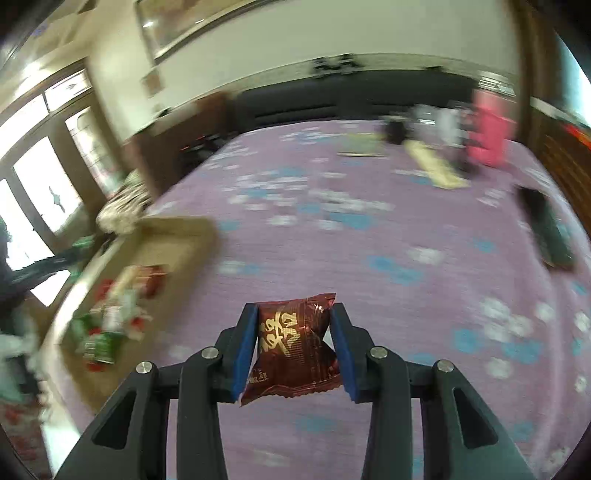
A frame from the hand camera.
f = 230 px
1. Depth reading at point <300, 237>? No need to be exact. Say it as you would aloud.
Two hundred eighty millimetres
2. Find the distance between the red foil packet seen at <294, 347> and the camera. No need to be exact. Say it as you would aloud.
One hundred millimetres
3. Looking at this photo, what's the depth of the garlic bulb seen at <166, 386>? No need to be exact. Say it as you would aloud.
Not visible
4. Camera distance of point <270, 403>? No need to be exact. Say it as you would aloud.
One hundred fifty-four millimetres
